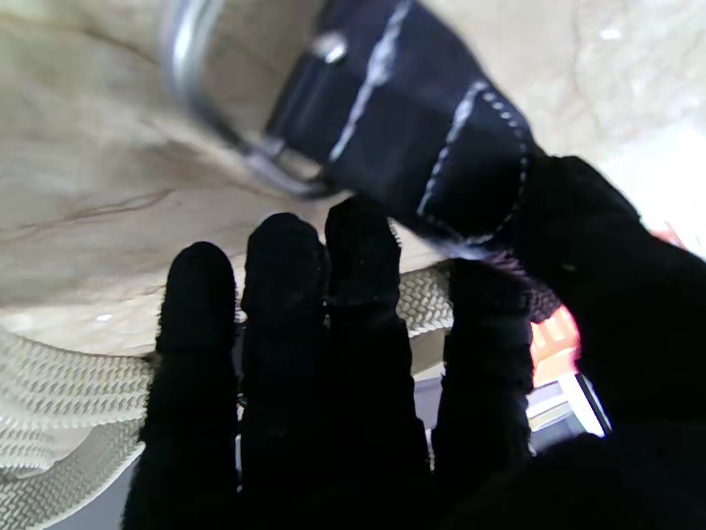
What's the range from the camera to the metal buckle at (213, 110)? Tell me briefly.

The depth is 8.8 centimetres.

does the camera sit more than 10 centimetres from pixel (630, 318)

No.

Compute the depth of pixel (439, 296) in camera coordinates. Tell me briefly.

The depth is 20.9 centimetres.

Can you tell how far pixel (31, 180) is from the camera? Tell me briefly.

Looks like 9.0 centimetres.

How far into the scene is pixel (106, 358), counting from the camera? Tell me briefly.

I'd estimate 18.4 centimetres.

